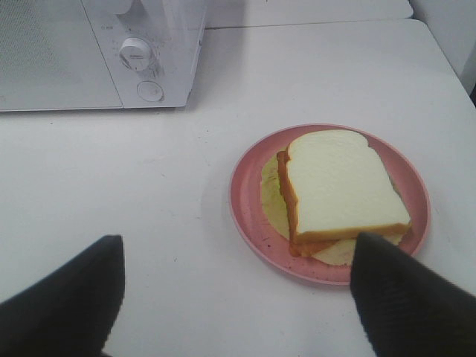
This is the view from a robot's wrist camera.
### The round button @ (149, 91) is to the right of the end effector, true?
nope

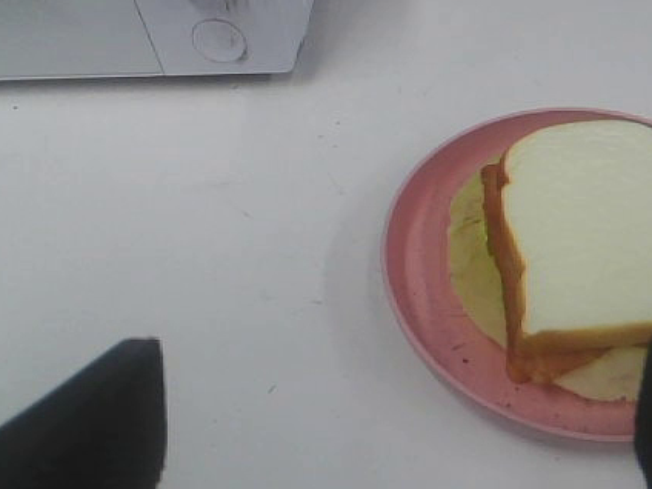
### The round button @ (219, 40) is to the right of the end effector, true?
nope

